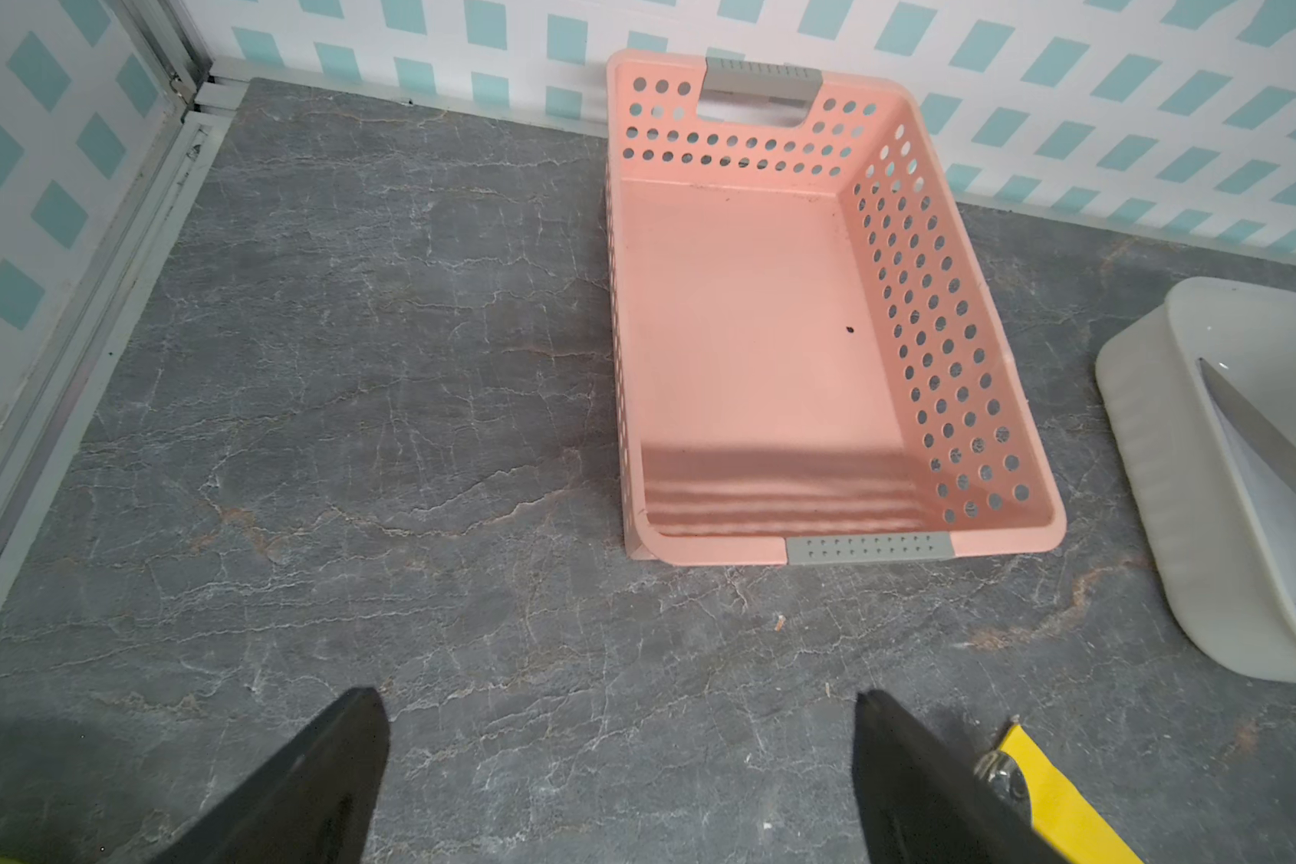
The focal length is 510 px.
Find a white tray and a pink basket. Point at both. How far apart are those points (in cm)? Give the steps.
White tray: pixel (1201, 503), depth ≈ 31.0 cm
Pink basket: pixel (828, 429), depth ≈ 33.8 cm
Difference in the image plane ≈ 21.8 cm
Depth difference = 33.8 - 31.0 = 2.8 cm
Total distance = sqrt(difference in the image plane^2 + depth difference^2) = sqrt(21.8^2 + 2.8^2) = 22.0 cm
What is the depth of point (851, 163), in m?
0.391
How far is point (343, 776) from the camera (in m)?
0.082
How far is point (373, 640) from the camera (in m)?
0.260
